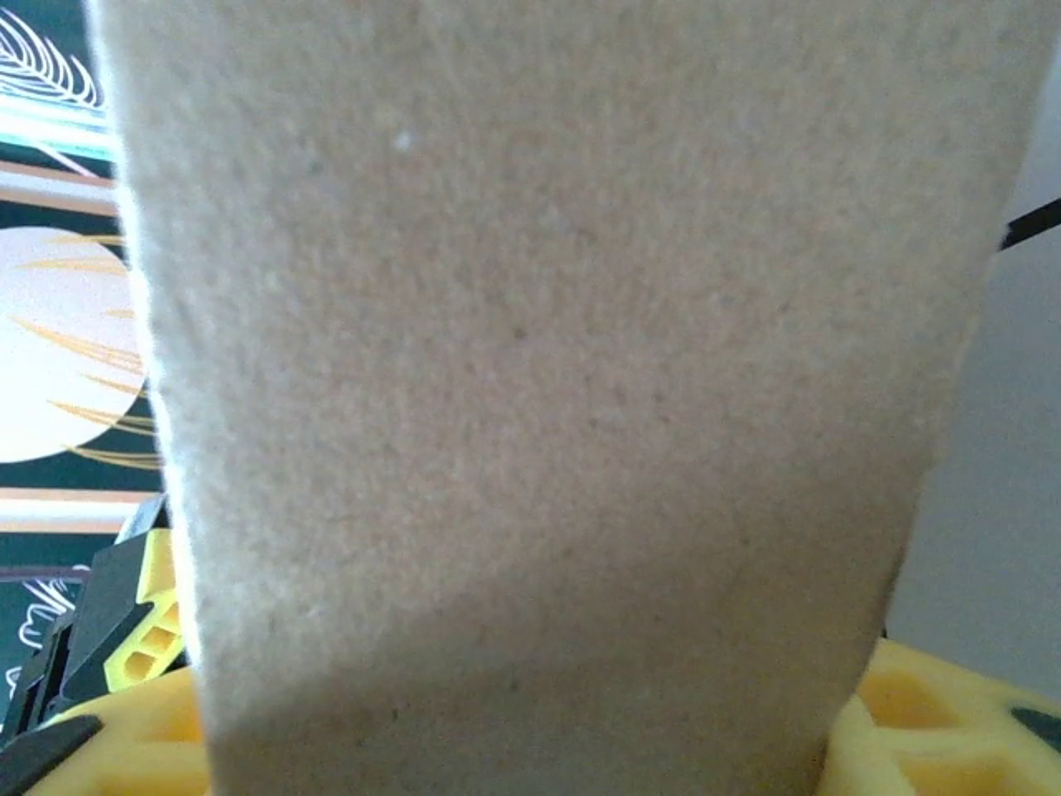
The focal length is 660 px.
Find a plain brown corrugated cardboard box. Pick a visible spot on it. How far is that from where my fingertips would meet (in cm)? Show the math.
Where the fingertips would meet: at (544, 646), depth ≈ 9.3 cm
Plain brown corrugated cardboard box: at (561, 314), depth ≈ 4.8 cm
Forward = object depth − fingertip depth = 4.8 − 9.3 = -4.5 cm
Right of the fingertips ≈ 0.0 cm
Down from the fingertips ≈ -4.1 cm
Straight-line distance = √(forward² + right² + down²) = √((-4.5)² + 0.0² + (-4.1)²) = 6.1 cm
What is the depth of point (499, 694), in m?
0.058
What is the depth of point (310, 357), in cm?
4.7
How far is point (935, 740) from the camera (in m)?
0.057
